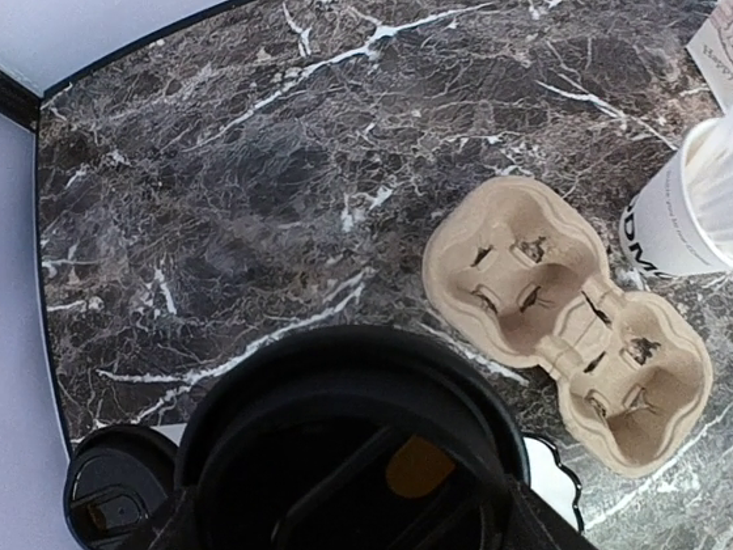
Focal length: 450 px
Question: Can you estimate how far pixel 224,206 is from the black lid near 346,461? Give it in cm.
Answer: Roughly 27.2 cm

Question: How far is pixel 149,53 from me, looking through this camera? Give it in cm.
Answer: Roughly 36.0 cm

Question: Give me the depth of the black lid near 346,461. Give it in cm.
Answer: Roughly 9.2 cm

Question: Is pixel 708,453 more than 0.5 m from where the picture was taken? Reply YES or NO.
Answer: NO

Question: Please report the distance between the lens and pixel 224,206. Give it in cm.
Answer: Roughly 32.6 cm

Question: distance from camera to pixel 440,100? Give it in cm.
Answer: Roughly 32.3 cm

